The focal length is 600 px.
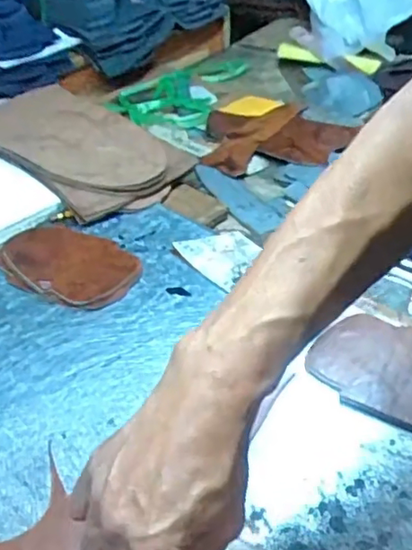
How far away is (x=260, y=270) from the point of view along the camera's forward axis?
0.327m

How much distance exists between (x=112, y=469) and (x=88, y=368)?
0.728 feet

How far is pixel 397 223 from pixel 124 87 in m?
0.837

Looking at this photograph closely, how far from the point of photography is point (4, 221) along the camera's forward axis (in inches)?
28.41

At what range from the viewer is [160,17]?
1.078 metres

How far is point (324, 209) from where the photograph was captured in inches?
12.90

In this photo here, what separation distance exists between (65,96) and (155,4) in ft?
0.972

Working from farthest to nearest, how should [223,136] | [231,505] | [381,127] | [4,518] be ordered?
[223,136], [4,518], [381,127], [231,505]

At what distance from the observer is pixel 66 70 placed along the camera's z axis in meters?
0.995

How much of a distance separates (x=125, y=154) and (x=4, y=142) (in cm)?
15.8

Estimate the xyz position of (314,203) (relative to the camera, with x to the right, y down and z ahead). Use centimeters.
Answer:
(6.1, -4.0, 33.2)

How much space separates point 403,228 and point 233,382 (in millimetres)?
130

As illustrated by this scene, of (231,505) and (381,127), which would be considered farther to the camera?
(381,127)

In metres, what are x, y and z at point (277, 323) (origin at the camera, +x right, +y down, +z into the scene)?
(0.037, 0.025, 0.308)

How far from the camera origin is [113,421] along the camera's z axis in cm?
48.1

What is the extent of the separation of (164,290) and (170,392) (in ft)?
0.994

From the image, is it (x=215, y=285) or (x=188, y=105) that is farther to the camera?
(x=188, y=105)

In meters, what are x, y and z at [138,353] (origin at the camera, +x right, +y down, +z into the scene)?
(-0.061, 0.072, 0.541)

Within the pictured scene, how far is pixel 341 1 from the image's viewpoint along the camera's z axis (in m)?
1.130

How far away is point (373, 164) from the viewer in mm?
324

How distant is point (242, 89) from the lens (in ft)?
3.548

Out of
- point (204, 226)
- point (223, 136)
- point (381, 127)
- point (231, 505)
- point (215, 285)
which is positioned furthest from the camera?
point (223, 136)
